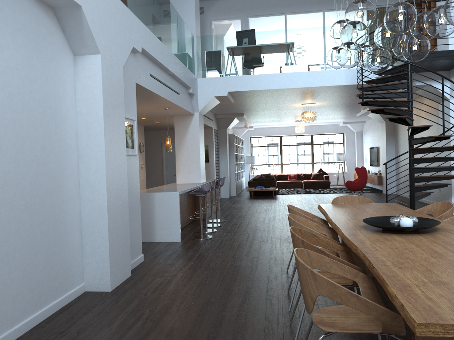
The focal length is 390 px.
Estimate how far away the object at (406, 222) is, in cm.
315.3
